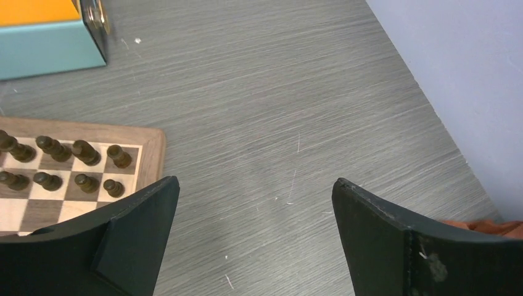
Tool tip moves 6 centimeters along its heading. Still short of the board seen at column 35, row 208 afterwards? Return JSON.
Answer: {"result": false}
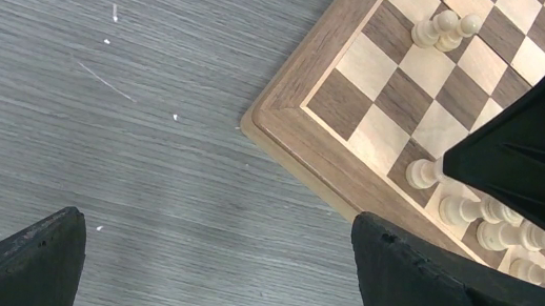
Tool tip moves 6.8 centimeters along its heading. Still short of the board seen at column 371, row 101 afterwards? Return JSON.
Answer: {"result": true}
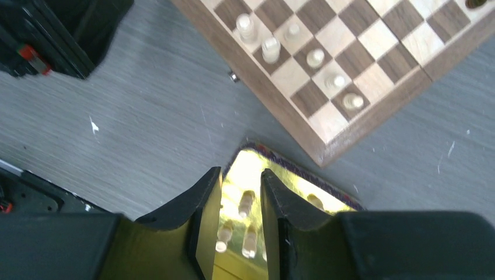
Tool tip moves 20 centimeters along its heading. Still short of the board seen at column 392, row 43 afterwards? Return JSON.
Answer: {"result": false}
